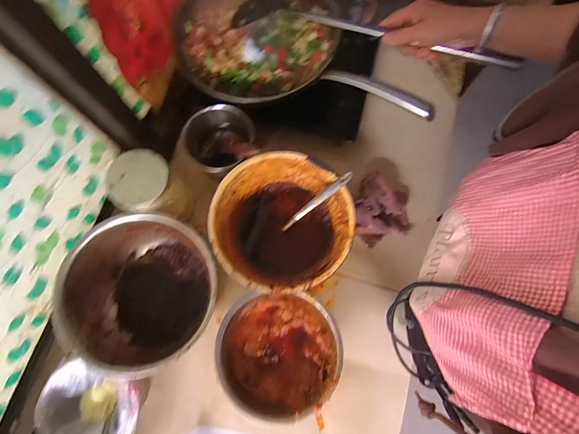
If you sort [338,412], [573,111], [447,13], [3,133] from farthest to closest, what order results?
1. [338,412]
2. [447,13]
3. [3,133]
4. [573,111]

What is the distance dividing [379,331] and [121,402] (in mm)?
454

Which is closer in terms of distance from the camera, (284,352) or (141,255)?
(284,352)

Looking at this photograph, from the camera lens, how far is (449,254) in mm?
342

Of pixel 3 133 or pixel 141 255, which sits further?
pixel 141 255

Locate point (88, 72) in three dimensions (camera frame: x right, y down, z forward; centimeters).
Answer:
(-28.4, -20.4, 42.1)

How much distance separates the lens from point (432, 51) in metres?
0.501

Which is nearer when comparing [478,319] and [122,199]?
[478,319]

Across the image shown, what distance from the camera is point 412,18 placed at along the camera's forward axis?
48.5cm

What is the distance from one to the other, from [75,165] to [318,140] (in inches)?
18.94

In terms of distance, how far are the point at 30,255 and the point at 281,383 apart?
18.25 inches

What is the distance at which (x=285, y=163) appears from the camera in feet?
1.844

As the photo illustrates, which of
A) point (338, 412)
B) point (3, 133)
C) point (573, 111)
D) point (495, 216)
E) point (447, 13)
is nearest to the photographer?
point (573, 111)

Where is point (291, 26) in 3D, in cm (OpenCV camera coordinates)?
(0.5, -41.0, 64.2)

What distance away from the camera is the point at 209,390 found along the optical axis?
22.67 inches

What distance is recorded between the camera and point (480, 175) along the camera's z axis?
0.344 m

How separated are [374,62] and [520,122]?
1.587 feet

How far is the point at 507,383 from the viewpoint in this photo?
22.3 cm

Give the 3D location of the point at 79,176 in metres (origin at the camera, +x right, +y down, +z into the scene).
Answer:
(-0.368, -0.070, 0.522)

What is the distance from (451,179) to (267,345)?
1.760ft

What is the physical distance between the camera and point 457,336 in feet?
0.915

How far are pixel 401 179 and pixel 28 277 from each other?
0.707 meters

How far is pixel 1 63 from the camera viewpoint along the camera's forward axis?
362 mm
